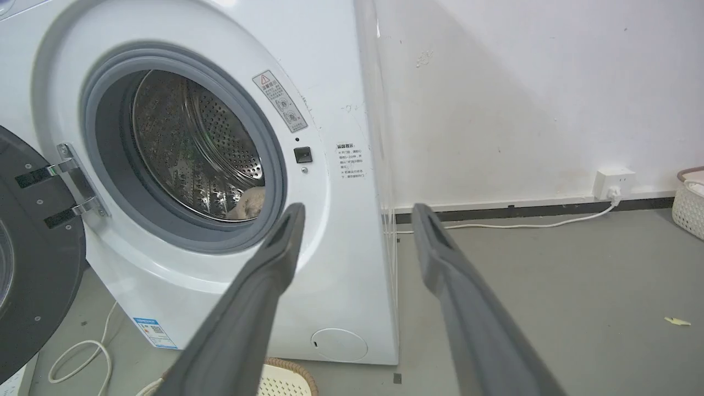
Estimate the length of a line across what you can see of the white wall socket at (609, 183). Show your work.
True span ~ 11.2 cm
Opposite edges: (594, 183), (633, 183)
Span in the image = 633 - 594 = 39 px
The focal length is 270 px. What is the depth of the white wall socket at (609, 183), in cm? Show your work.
Depth = focal length * true span / span in the image = 270 * 11.2 / 39 = 77.5 cm
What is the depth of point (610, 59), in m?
0.671
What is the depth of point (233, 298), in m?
0.069
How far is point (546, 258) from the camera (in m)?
0.741
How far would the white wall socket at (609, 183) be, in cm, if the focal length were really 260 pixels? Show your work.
Depth = focal length * true span / span in the image = 260 * 11.2 / 39 = 74.7 cm
